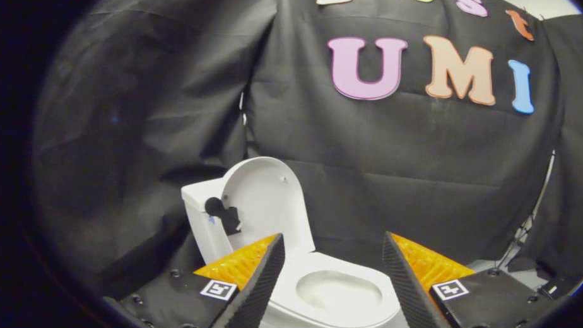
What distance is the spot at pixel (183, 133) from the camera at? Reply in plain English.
From the lens, the spot at pixel (183, 133) is about 63.8 centimeters away.
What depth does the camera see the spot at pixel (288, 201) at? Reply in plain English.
The estimated depth of the spot at pixel (288, 201) from the camera is 69.2 centimeters.
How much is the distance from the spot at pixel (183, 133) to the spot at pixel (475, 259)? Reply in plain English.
The segment joining the spot at pixel (183, 133) and the spot at pixel (475, 259) has a length of 147.0 centimeters.
